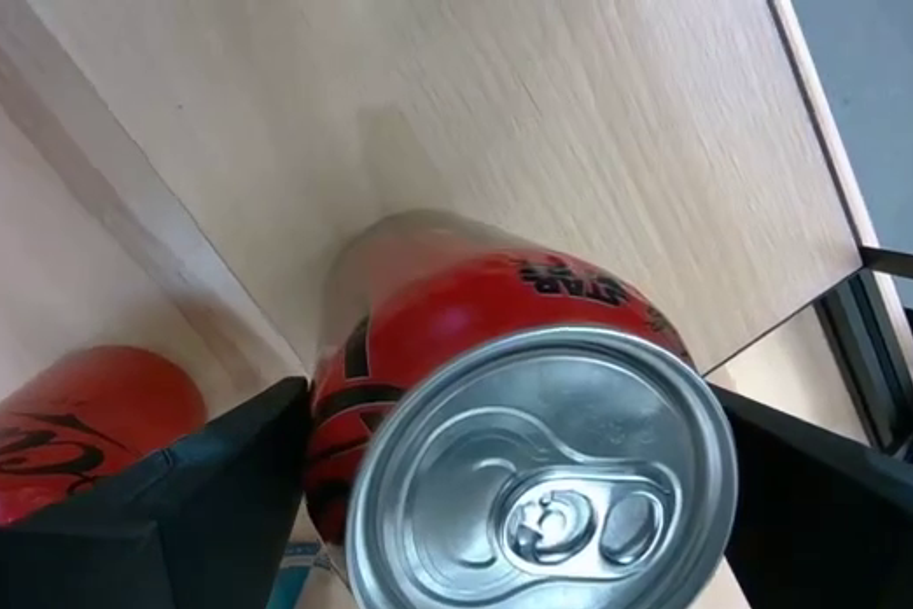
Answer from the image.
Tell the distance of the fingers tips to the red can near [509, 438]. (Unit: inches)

1.3

